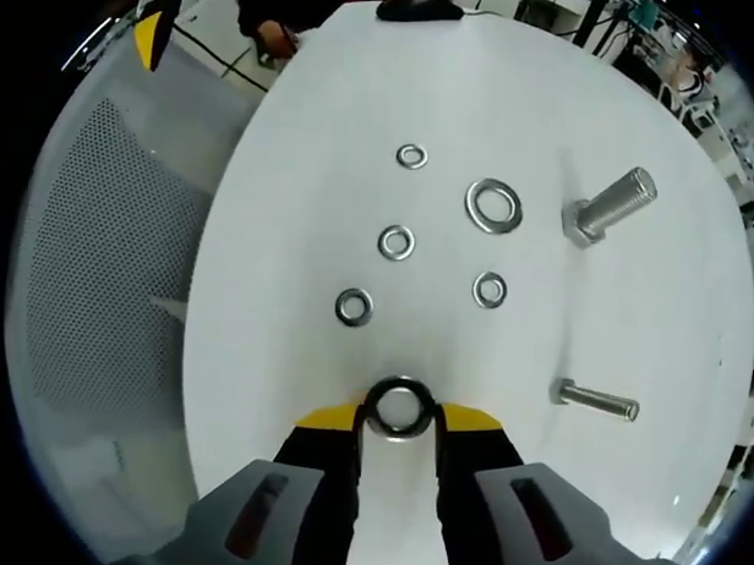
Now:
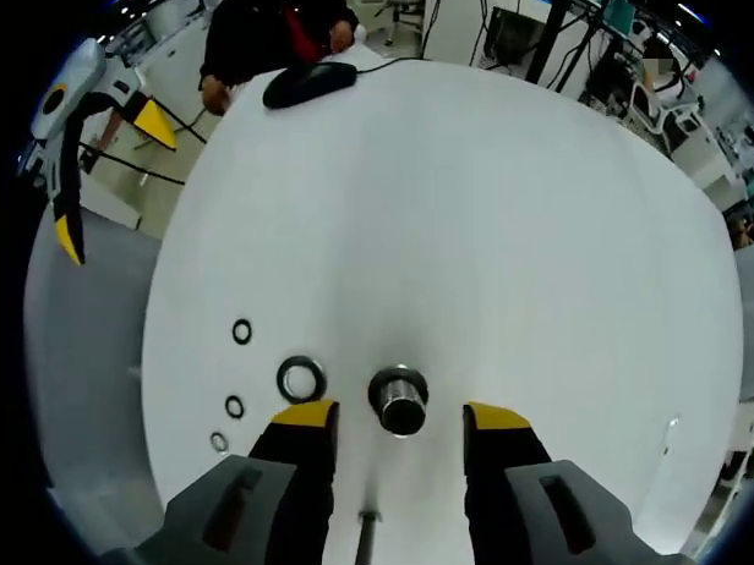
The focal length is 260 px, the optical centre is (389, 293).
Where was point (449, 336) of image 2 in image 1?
[599, 192]
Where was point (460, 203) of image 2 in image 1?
[576, 110]
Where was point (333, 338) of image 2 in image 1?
[518, 172]
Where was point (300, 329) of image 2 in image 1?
[484, 160]
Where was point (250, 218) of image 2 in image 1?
[399, 77]
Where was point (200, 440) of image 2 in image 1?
[310, 318]
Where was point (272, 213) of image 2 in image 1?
[425, 77]
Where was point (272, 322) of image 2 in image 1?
[450, 151]
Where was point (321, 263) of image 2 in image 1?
[491, 116]
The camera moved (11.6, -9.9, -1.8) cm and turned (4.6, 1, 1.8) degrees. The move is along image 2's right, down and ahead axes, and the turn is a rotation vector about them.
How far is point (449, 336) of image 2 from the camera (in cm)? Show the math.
Same point in image 1: (599, 192)
Lens distortion: too large to triangulate
Estimated depth: about 16.6 cm
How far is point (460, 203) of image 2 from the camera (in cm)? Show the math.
Same point in image 1: (576, 110)
Lens distortion: too large to triangulate
Estimated depth: about 18.6 cm
